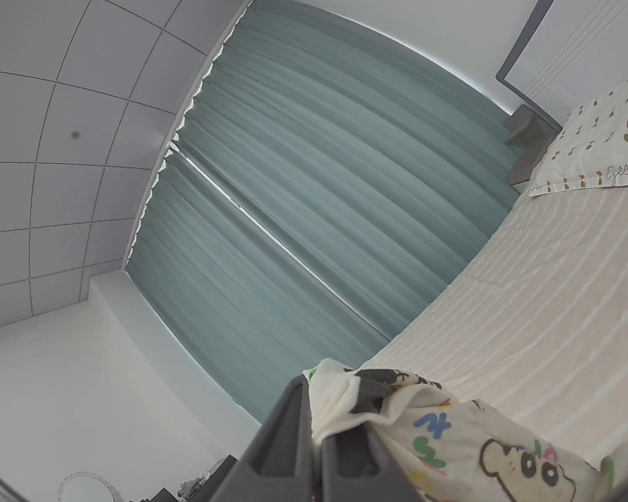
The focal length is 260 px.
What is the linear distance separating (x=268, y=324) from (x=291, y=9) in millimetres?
2562

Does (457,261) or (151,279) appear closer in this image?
(457,261)

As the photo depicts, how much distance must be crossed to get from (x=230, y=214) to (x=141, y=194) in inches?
46.48

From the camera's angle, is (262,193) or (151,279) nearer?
(262,193)

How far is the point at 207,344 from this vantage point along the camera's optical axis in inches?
94.28

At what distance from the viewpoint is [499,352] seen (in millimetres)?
547

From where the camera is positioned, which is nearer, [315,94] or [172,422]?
[315,94]

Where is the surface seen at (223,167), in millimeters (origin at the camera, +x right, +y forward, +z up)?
(-745, 1993, 678)

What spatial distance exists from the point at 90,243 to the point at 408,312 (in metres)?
2.967

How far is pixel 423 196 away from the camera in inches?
59.82

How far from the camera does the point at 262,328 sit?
2.111m

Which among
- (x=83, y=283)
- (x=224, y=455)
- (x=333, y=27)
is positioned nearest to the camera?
(x=333, y=27)

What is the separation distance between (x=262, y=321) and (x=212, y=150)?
150.0cm

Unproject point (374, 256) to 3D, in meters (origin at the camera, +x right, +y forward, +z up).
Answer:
(0.398, 1.685, -0.037)

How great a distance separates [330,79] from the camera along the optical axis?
1578mm

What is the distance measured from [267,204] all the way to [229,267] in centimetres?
64.0

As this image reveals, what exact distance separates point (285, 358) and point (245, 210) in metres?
1.249

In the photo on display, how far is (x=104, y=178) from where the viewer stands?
1831mm

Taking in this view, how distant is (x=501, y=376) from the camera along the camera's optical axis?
0.480 metres

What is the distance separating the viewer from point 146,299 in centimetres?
266.6

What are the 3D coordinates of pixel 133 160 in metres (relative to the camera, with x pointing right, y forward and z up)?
(-1.650, 1.991, 0.817)

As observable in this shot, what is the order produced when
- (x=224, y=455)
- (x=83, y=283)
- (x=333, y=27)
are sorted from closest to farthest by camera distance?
(x=333, y=27) → (x=224, y=455) → (x=83, y=283)

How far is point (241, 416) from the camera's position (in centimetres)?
230.2
